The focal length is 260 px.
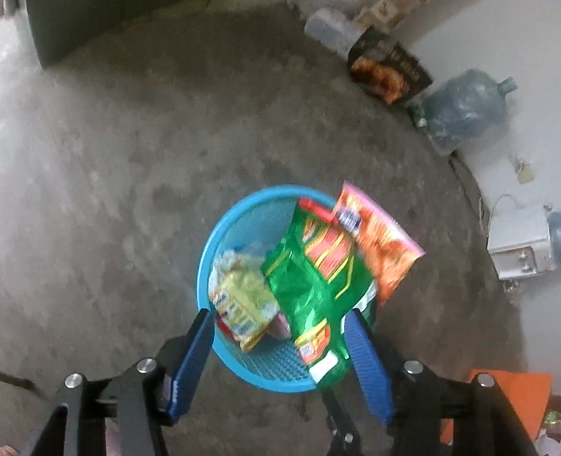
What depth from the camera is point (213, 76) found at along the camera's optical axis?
0.577 m

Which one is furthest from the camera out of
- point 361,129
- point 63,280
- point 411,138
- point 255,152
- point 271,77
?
point 411,138

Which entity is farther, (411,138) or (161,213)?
(411,138)

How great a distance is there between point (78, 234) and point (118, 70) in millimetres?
414

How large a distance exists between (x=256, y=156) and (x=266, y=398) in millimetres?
523

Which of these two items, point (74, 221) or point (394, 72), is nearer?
point (74, 221)

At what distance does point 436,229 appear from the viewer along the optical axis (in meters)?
0.830

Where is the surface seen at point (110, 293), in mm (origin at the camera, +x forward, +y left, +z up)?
(388, 303, -109)

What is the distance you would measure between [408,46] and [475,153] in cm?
61.5

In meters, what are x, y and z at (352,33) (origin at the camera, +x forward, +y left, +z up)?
(0.721, -0.255, 0.698)

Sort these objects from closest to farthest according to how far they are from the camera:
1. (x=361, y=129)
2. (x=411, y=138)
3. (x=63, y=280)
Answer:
(x=63, y=280) < (x=361, y=129) < (x=411, y=138)

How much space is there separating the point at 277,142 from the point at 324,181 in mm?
150

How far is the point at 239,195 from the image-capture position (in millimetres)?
538

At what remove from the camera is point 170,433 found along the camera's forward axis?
0.363 meters

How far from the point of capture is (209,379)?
42.7 cm

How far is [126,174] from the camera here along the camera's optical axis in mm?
445

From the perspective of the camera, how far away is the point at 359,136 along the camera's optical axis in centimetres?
74.2

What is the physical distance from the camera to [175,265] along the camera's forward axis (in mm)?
453

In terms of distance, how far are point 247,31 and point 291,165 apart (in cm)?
50.7

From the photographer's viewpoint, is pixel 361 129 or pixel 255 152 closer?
pixel 255 152

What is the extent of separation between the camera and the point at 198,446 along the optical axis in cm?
37.5

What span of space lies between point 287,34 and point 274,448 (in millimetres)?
1218

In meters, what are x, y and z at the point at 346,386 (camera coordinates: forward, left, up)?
(0.543, -0.164, -0.381)
